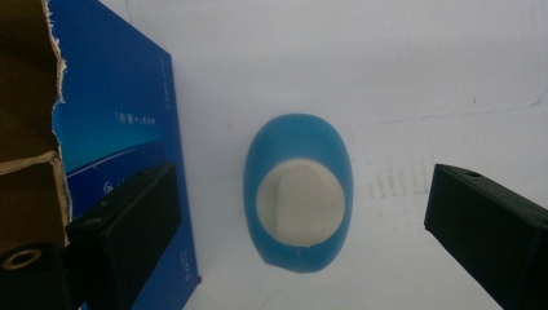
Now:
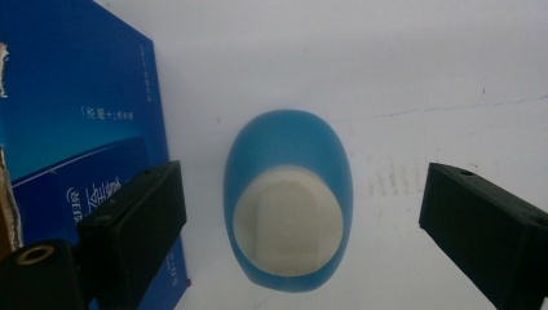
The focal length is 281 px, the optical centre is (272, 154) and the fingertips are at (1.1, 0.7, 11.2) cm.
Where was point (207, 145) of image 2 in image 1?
[219, 149]
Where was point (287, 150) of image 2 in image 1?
[297, 143]
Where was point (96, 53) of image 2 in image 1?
[126, 64]
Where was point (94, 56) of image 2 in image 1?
[125, 66]
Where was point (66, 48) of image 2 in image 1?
[103, 59]
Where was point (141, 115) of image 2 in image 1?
[161, 121]
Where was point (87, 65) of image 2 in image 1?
[119, 74]
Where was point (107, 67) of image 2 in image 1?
[135, 77]
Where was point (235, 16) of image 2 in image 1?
[246, 29]
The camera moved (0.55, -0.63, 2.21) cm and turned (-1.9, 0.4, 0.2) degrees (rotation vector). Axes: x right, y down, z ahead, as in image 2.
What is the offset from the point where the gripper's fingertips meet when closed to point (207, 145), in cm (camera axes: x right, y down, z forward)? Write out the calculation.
In image 1: (219, 149)
Lens distortion: small
With the camera's turn undone = (219, 149) rotated by (1.9, -0.4, -0.2) degrees = (217, 140)
Parallax in x = 217 - 207 = 10 px
Pixels from centre = 217 - 272 = -55 px
Depth = (focal length * move right - pixels from centre * move ahead) / parallax = (281 * 0.55 - (-55) * 2.21) / 10 = (154.55 - (-121.55)) / 10 = 276.1 / 10 = 27.6 cm
Right of the camera = (x - centre x) * depth / focal length = (207 - 272) * 27.6 / 281 = -6.4 cm
Down from the camera = (y - centre y) * depth / focal length = (145 - 154) * 27.6 / 281 = -0.9 cm
From the fingertips = (right, down, depth) - fingertips = (-6.4, -0.9, 27.6) - (1.1, 0.7, 11.2) = (-7.5, -1.6, 16.4) cm
Would the fingertips close on that exact spot? no
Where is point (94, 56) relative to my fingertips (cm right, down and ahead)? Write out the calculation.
In image 1: (125, 66)
Lens distortion: small
With the camera's turn undone = (125, 66) rotated by (1.9, -0.4, -0.2) degrees = (121, 56)
Parallax in x = 121 - 94 = 27 px
Pixels from centre = 121 - 272 = -151 px
Depth = (focal length * move right - pixels from centre * move ahead) / parallax = (281 * 0.55 - (-151) * 2.21) / 27 = (154.55 - (-333.71)) / 27 = 488.26 / 27 = 18.1 cm
Right of the camera ≈ -11.6 cm
Down from the camera ≈ -6.4 cm
From the fingertips = (right, down, depth) - fingertips = (-11.6, -6.4, 18.1) - (1.1, 0.7, 11.2) = (-12.7, -7.1, 6.9) cm
Would the fingertips close on that exact spot? no
